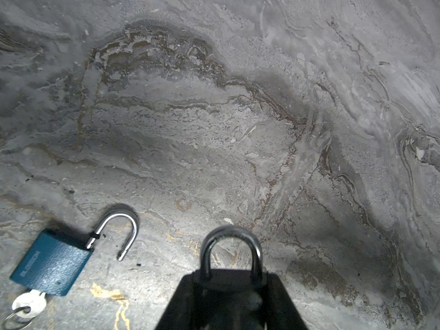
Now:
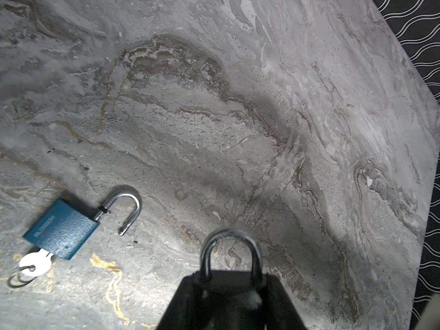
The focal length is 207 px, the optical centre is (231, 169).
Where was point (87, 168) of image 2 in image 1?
[72, 191]
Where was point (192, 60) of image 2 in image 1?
[175, 45]
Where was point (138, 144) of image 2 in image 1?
[126, 155]
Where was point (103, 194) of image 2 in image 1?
[94, 217]
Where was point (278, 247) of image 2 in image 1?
[310, 248]
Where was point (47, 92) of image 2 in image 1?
[15, 114]
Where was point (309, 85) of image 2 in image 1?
[326, 48]
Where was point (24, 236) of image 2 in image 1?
[11, 276]
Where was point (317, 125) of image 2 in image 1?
[343, 95]
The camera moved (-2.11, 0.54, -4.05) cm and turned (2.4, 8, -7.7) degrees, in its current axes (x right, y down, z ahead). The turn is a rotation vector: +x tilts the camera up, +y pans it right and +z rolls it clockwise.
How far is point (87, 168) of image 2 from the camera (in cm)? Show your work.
Same point in image 1: (72, 191)
Lens distortion: small
With the camera's turn undone = (72, 191) rotated by (-2.4, -8, 7.7) degrees = (17, 177)
Shift in x = 17 - 87 = -70 px
Pixels from centre = 17 - 231 = -214 px
Depth = (focal length * move right - pixels from centre * move ahead) / shift = (207 * (-2.11) - (-214) * (-4.05)) / (-70) = (-436.77 - 866.7) / (-70) = -1303.47 / (-70) = 18.6 cm
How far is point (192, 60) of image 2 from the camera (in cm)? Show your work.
Same point in image 1: (175, 45)
Lens distortion: small, but non-square pixels can throw off triangulation
Depth: about 23.3 cm
